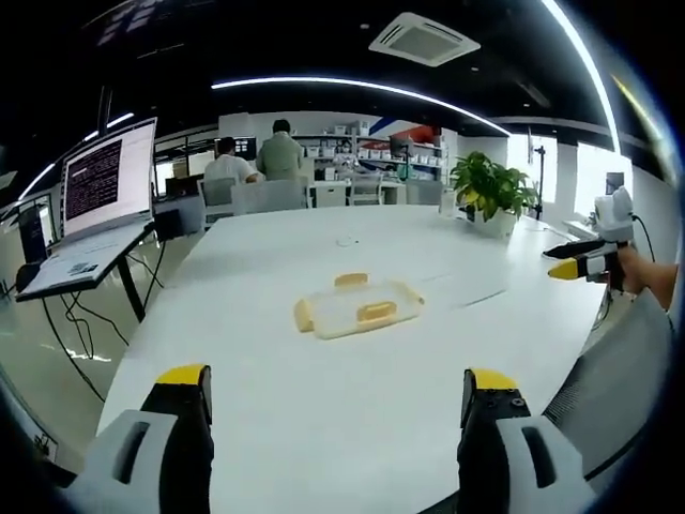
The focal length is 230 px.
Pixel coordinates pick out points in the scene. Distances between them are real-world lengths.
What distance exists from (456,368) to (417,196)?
7.734ft

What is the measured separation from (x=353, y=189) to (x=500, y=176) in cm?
260.4

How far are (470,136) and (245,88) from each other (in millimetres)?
6757

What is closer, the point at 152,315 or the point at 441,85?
the point at 152,315

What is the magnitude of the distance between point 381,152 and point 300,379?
20.448ft

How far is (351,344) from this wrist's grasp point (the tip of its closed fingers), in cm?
16.5

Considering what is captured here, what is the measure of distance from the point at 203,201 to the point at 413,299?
7.405ft

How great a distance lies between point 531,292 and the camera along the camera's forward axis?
0.366 m

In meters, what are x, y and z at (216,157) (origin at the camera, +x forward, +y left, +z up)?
(2.003, 1.319, 1.159)

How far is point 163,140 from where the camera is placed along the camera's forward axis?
3.824 meters

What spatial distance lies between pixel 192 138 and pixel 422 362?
21.189ft

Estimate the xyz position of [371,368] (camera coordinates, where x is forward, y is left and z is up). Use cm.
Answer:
(24.1, -3.8, -12.0)

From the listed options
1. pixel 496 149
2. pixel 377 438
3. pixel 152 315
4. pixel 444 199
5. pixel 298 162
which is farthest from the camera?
pixel 496 149

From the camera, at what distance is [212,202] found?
1938 mm

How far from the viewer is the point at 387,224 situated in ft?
2.819

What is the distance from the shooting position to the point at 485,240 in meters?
0.703

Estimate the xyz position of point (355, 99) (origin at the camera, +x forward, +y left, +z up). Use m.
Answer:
(4.640, -0.440, 4.224)

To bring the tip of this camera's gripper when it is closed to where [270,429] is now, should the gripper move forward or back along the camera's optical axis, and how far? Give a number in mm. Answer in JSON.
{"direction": "forward", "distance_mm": 40}

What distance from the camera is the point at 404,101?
15.132 feet

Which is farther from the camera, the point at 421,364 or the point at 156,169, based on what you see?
the point at 156,169

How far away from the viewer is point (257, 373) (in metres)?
0.230

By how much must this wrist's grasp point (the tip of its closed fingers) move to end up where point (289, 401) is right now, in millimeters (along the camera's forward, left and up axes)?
(74, 48, -88)

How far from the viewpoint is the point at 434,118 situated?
531.3 centimetres

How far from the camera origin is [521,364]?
20.8 cm

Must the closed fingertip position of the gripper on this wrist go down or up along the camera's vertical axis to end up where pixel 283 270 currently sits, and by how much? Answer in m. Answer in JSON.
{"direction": "up", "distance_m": 0.039}

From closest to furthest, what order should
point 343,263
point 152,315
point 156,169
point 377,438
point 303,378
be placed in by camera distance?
point 377,438
point 303,378
point 152,315
point 343,263
point 156,169

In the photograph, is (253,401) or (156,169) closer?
(253,401)
